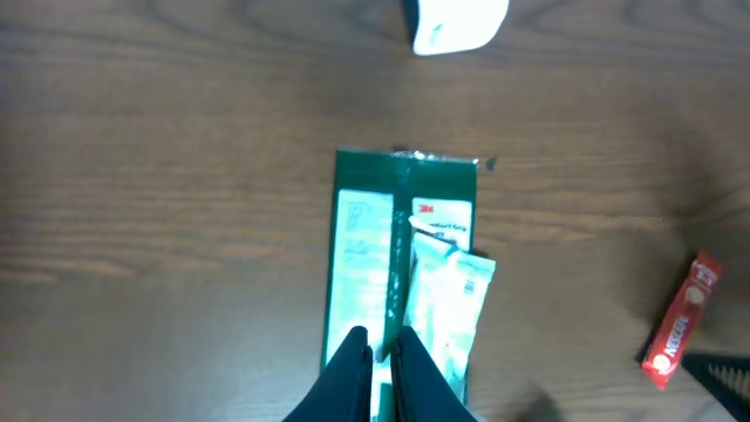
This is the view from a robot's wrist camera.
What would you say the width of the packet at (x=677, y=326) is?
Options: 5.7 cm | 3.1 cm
3.1 cm
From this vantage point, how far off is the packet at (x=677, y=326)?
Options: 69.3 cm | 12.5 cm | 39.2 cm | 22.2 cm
39.2 cm
